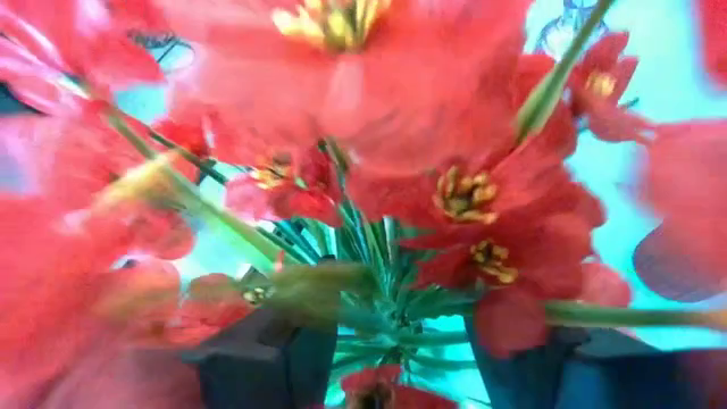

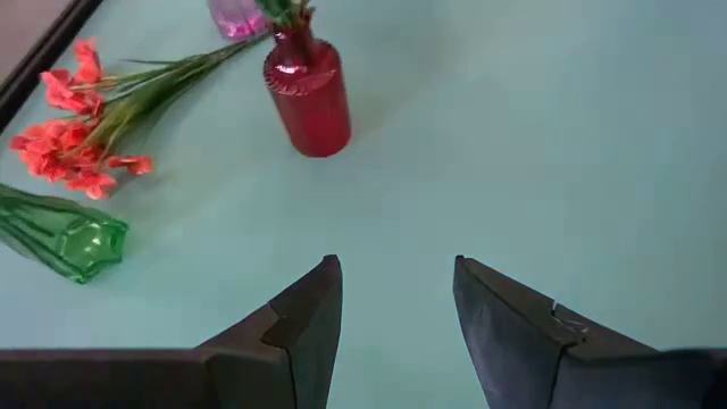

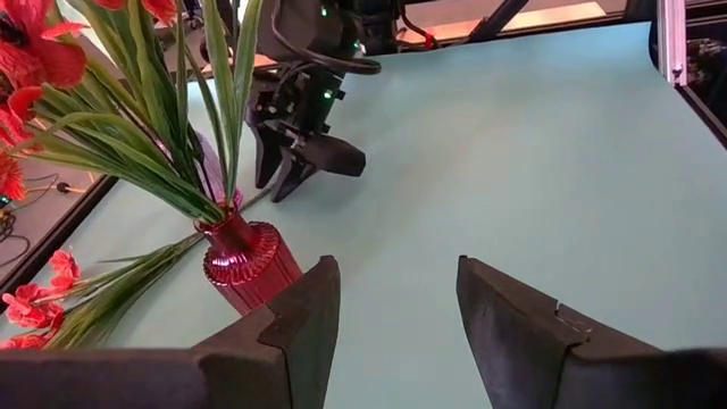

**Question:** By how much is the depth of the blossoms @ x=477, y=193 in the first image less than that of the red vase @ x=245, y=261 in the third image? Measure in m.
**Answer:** 0.176 m.

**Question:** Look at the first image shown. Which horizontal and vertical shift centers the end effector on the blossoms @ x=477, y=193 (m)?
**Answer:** Right by 0.013 m, up by 0.032 m.

